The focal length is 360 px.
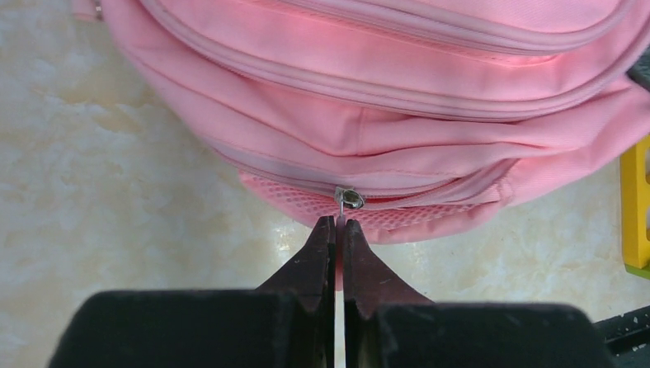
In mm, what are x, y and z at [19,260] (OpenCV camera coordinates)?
(-195, 49, 233)

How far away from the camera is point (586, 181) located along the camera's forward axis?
0.32 meters

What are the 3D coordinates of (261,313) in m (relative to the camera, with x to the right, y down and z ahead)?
(-0.006, 0.012, 0.033)

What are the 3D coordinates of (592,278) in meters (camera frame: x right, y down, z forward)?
(0.257, 0.091, 0.329)

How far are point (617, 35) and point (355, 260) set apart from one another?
169 mm

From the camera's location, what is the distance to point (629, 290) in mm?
340

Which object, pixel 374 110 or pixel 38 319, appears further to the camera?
pixel 38 319

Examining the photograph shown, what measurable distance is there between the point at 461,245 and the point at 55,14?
0.33 m

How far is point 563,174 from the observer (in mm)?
164

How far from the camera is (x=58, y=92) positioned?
0.23 meters

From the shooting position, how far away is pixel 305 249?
0.11 metres

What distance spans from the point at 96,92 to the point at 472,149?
228 millimetres

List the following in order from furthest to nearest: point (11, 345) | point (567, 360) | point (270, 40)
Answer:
point (11, 345), point (270, 40), point (567, 360)

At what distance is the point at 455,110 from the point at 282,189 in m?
0.09

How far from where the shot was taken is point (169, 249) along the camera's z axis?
25.0 centimetres

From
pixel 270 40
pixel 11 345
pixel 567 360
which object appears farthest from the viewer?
pixel 11 345

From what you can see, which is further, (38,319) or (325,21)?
(38,319)

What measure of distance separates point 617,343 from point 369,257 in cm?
40.1

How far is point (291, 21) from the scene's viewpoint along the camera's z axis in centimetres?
14.5

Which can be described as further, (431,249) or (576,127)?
(431,249)

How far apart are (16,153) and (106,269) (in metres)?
0.09

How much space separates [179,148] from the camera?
24.4 cm

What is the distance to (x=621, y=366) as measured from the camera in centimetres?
34.6
